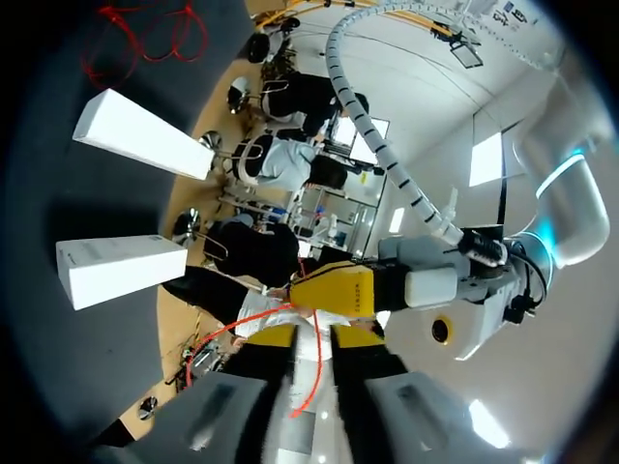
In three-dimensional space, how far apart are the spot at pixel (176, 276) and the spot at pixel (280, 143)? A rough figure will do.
Around 108 centimetres, point to point.

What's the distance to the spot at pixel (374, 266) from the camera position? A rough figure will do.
The camera is 11 centimetres from the spot at pixel (374, 266).

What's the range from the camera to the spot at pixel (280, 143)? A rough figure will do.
About 119 centimetres from the camera.

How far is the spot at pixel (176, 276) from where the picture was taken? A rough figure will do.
The spot at pixel (176, 276) sits about 35 centimetres away.

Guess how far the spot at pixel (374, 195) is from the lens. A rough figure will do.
The depth is 547 centimetres.

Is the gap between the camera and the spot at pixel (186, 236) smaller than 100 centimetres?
No

